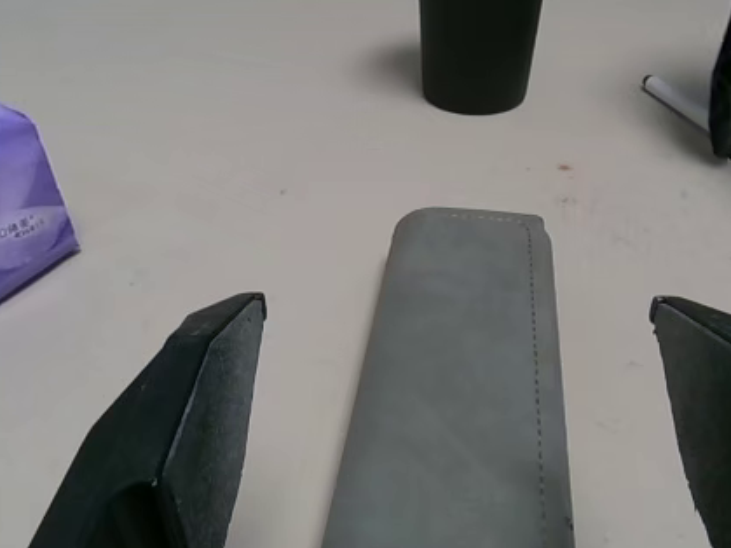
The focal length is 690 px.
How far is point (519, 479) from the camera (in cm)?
16.1
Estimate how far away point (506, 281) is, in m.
0.219
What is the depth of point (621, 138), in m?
0.353
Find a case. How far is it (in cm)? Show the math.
Position in the image: (454, 379)
Opposite edges: (353, 407), (564, 407)
Size in the image = 564 − 353 = 211 px
Actual size ≈ 5.7 cm
Depth = focal length × actual size / size in the image = 690 × 5.7 / 211 = 18.6 cm
